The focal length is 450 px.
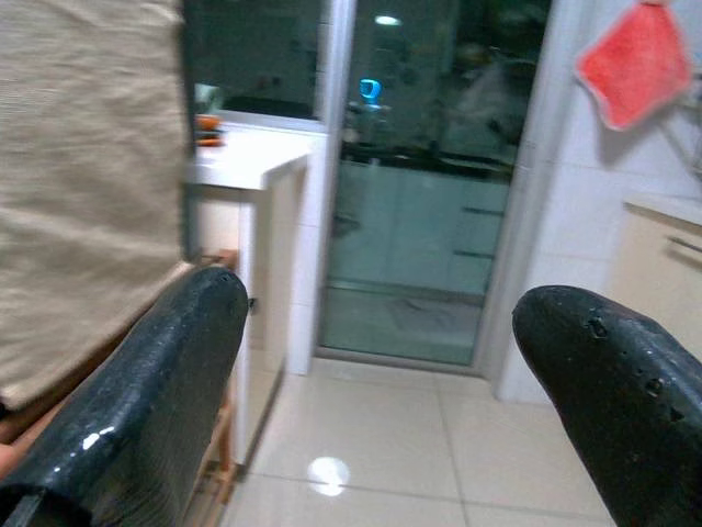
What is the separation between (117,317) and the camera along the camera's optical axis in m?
0.475

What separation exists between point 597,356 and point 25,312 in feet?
1.375

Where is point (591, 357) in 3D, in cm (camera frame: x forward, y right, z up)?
(7.7, 4.2, -1.6)

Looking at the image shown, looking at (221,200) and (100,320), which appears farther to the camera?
(221,200)

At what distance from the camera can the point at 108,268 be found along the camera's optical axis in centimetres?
45.2

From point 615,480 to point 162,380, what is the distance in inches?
2.89

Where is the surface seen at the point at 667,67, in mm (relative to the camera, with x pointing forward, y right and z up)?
(970, 689, 426)

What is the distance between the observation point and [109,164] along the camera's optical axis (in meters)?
0.439

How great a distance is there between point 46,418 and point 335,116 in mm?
963

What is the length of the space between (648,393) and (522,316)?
0.036m

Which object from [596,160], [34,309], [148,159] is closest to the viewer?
[34,309]

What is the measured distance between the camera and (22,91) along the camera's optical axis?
1.101ft

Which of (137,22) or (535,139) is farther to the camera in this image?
(535,139)

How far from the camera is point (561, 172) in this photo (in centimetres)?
110.7

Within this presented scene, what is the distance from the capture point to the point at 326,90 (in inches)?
45.20

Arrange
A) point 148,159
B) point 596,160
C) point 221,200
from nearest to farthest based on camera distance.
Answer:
1. point 148,159
2. point 221,200
3. point 596,160

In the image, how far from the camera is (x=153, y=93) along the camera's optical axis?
0.500 metres

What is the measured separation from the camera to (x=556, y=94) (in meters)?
1.112

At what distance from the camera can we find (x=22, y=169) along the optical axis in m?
0.344

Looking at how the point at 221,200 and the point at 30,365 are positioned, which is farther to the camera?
the point at 221,200

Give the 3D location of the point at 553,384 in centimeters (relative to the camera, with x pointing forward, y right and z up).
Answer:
(8.8, 4.0, -2.4)

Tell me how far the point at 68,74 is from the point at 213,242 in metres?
0.475
